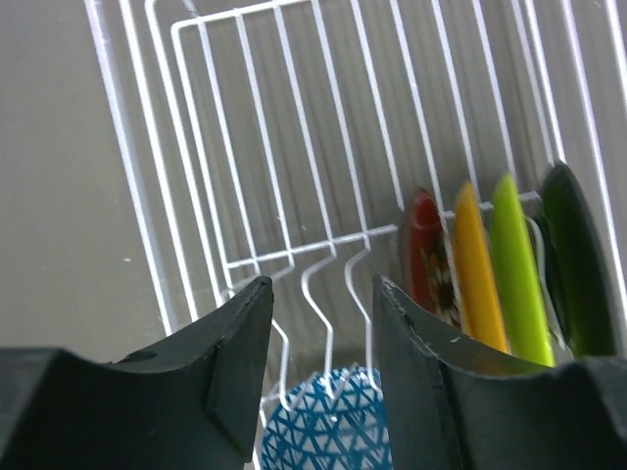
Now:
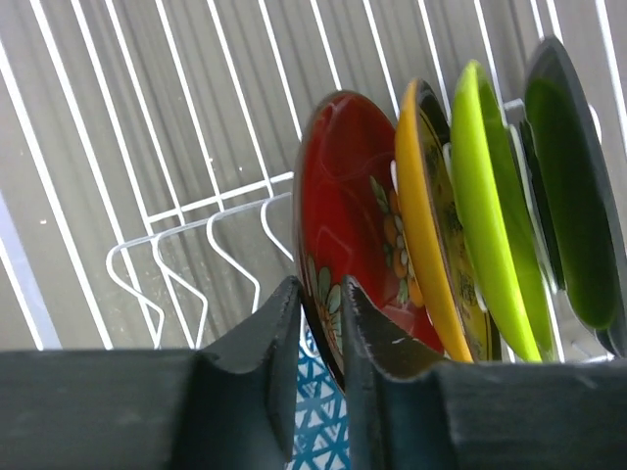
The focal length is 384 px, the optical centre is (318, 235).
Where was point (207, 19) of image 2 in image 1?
[288, 107]
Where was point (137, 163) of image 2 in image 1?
[217, 216]
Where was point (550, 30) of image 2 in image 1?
[551, 140]
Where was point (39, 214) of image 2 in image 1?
[125, 253]
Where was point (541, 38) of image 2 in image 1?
[545, 145]
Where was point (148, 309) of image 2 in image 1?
hidden
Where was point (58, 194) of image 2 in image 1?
[144, 237]
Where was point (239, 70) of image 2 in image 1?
[310, 149]
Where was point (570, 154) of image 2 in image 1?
[581, 252]
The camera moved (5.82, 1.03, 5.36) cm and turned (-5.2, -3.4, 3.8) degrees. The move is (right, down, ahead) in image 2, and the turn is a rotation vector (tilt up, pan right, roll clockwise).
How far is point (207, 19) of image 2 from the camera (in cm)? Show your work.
Match in image 1: (288, 107)
Lens distortion: small
With the camera's turn undone = (288, 107) rotated by (5.2, 3.4, -3.8) degrees = (300, 69)
Disparity in x = 300 − 207 = 93 px
Pixels from centre = 300 − 318 = -18 px
Depth = (focal length × move right − pixels from centre × move ahead) / disparity = (384 × 5.82 − (-18) × 5.36) / 93 = (2234.88 − (-96.48)) / 93 = 2331.36 / 93 = 25.1 cm
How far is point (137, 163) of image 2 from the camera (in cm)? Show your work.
Match in image 1: (217, 216)
Lens distortion: small
With the camera's turn undone = (217, 216) rotated by (5.2, 3.4, -3.8) degrees = (238, 187)
Disparity in x = 238 − 137 = 101 px
Pixels from centre = 238 − 318 = -80 px
Depth = (focal length × move right − pixels from centre × move ahead) / disparity = (384 × 5.82 − (-80) × 5.36) / 101 = (2234.88 − (-428.8)) / 101 = 2663.68 / 101 = 26.4 cm
